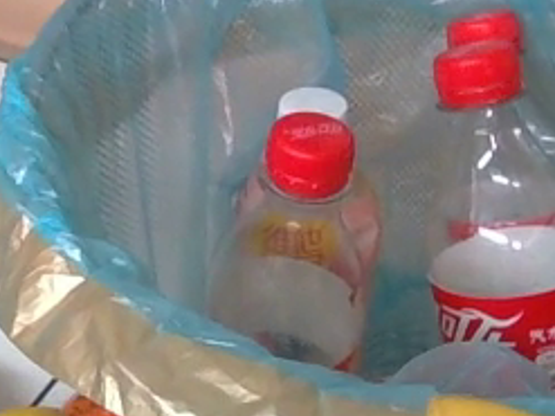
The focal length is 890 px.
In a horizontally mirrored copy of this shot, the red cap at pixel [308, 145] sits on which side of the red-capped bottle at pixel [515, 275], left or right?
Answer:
right
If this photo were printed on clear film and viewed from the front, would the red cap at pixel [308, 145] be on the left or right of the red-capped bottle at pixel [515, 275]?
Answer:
left
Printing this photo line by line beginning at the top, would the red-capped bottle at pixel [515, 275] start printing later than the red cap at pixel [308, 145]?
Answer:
yes
